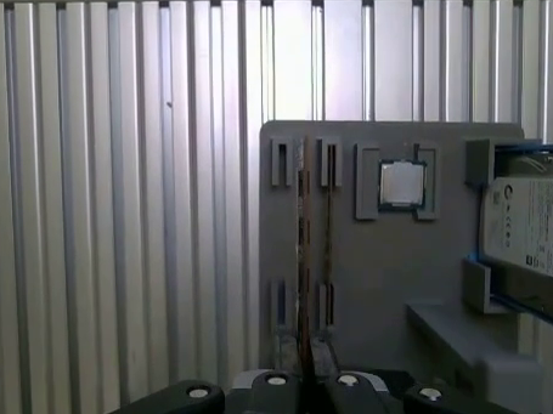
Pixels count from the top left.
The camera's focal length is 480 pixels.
Measured point to point, the spot at pixel <496, 52> and the grey holder located at <364, 300> are 8.7 inches apart.
In this image, the depth of the grey holder located at <364, 300> is roughly 14.9 inches.
The camera's distance to the spot at pixel <72, 236> comes out to 14.8 inches.
The spot at pixel <214, 114> appears at a camera distance of 14.6 inches.
